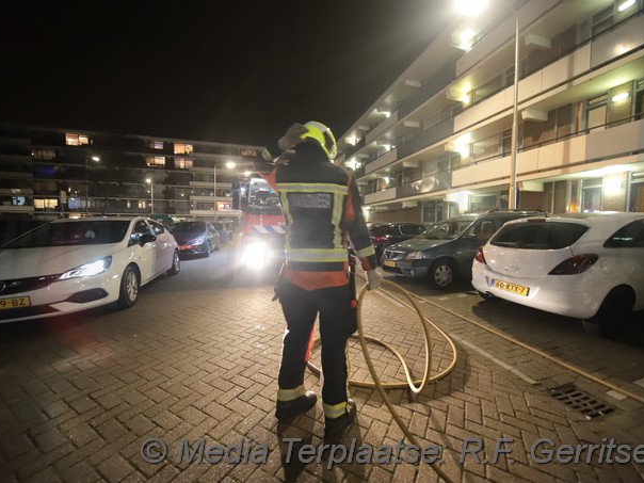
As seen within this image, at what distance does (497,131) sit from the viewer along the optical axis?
1548 cm

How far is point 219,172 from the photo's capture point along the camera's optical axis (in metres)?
58.2

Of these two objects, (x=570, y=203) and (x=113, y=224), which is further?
(x=570, y=203)

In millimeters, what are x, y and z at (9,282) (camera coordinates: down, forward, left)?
(506, 3896, 3906)

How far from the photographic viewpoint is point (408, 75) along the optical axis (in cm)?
2226

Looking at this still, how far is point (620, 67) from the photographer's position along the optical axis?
9.48m

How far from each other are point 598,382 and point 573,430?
1.02 m

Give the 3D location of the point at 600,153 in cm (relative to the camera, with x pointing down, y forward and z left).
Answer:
(-299, 998, -941)

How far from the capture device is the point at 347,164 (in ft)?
124

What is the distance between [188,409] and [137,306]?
145 inches

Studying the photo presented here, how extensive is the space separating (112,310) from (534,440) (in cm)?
584

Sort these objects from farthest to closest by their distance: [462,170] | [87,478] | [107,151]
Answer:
[107,151] → [462,170] → [87,478]

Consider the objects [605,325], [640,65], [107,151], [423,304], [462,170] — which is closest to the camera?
[605,325]

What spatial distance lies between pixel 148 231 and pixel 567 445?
7.28 m

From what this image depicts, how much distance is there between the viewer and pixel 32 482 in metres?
1.83

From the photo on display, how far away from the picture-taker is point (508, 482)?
1.78 metres

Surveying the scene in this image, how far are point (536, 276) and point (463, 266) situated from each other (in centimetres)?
296

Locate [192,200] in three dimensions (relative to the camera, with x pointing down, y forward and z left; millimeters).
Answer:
(-7372, 55720, 23441)

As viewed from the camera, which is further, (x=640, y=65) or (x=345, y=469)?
(x=640, y=65)

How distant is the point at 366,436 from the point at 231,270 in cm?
764

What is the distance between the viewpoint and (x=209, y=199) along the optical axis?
186 feet

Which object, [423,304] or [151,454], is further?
[423,304]

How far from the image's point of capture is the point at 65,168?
48.6m
